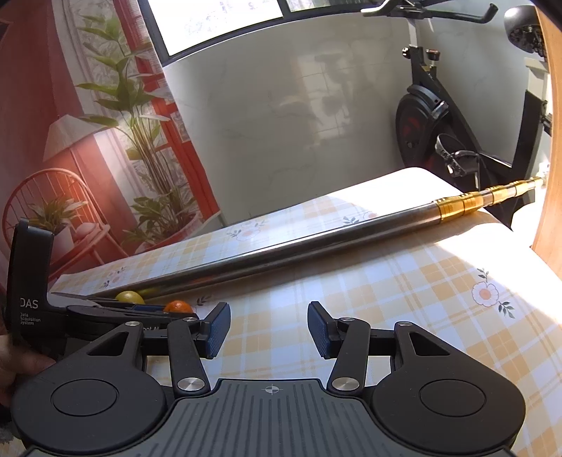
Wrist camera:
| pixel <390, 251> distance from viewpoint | 10.8 in. |
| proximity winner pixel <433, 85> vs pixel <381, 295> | Pixel <381, 295>. |
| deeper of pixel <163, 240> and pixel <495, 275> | Pixel <163, 240>. |
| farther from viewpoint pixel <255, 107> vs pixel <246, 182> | Pixel <246, 182>. |
